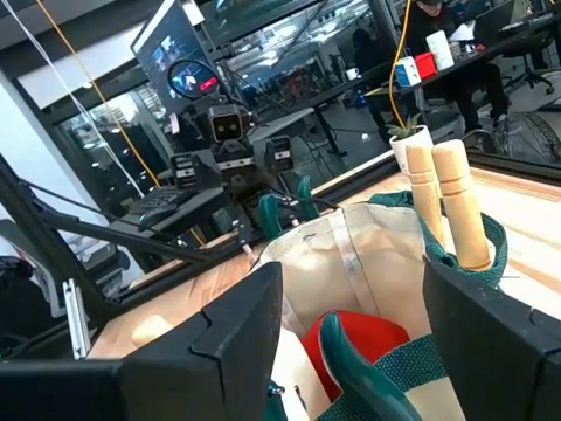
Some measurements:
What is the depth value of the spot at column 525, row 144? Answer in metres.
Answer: 1.562 m
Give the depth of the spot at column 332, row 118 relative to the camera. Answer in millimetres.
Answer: 3924 mm
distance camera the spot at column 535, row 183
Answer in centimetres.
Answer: 46.6 cm
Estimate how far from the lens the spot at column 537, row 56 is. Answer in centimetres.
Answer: 346.7 cm
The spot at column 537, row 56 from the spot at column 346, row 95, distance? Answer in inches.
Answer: 76.0 in
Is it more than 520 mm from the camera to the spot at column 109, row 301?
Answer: yep
